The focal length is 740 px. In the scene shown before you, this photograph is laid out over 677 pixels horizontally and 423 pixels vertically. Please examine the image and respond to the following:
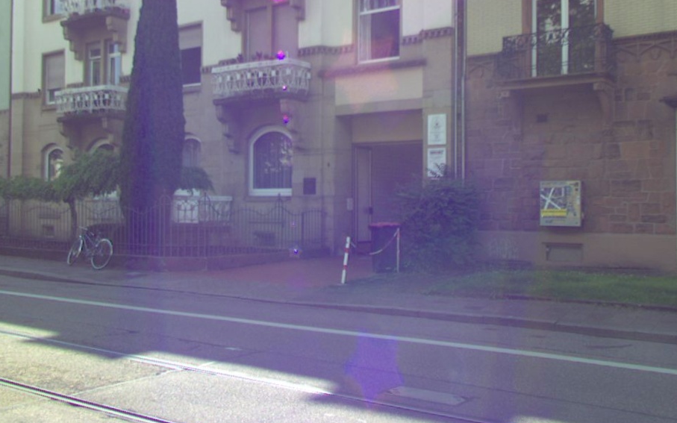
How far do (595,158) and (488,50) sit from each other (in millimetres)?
3689

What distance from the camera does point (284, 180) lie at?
22.4m

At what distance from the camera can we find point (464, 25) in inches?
749

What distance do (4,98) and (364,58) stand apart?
17.1m

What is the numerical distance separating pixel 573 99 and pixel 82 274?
39.1ft

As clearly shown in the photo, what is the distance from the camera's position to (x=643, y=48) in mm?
16694

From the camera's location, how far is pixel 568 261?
17765 mm

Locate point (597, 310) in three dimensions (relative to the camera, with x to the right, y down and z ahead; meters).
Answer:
(3.72, 1.39, 11.17)

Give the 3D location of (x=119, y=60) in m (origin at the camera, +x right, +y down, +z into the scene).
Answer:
(-8.12, -5.44, 26.81)

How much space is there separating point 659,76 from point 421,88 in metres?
5.55

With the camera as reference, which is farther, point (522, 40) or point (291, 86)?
point (291, 86)

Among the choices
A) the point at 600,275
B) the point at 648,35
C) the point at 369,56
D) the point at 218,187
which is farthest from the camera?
the point at 218,187

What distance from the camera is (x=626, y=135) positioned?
55.3 feet

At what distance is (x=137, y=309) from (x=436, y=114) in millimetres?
10495

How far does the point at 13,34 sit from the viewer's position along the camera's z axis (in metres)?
29.5

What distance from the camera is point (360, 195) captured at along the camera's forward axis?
72.4 feet

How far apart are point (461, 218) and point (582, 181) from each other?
111 inches

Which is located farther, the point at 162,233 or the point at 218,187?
the point at 218,187

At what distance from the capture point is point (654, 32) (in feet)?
54.3

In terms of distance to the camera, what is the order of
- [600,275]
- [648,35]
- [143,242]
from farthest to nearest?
[143,242], [648,35], [600,275]

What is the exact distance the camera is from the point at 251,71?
20843mm

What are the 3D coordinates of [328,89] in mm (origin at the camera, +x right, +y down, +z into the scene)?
(-322, -3363, 20932)

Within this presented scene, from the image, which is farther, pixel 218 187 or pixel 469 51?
pixel 218 187
